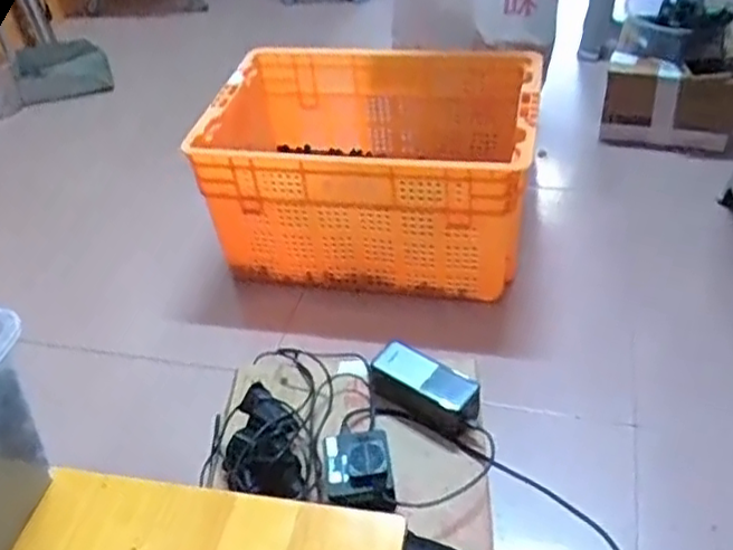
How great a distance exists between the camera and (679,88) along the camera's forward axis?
6.075 feet

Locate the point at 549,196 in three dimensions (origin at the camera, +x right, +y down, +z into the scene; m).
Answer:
(0.417, -0.180, 1.679)

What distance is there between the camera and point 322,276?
4.490ft

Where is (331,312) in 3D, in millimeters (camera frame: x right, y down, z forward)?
(-68, 72, 1420)

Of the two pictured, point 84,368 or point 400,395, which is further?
point 84,368

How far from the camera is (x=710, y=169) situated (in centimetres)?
167.6

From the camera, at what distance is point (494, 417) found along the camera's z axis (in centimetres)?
115.3

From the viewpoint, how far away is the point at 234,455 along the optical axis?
2.747 ft

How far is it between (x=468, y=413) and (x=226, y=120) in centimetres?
74.8

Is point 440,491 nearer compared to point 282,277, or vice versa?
point 440,491

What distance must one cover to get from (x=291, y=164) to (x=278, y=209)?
0.099 m

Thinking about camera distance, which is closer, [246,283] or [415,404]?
[415,404]

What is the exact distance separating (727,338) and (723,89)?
94.7cm

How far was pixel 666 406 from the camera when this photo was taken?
46.61 inches

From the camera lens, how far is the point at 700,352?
1212 mm

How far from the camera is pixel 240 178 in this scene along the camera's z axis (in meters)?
1.263

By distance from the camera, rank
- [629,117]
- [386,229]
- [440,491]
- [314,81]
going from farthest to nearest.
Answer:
1. [629,117]
2. [314,81]
3. [386,229]
4. [440,491]

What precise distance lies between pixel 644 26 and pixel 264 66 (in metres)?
0.878

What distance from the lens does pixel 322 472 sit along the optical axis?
801mm

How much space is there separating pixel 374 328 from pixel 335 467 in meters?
0.635

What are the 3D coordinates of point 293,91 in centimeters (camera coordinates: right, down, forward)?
(-15.7, -39.3, 157.3)

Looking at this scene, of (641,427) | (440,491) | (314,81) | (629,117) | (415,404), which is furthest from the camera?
(629,117)

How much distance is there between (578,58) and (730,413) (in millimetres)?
1233
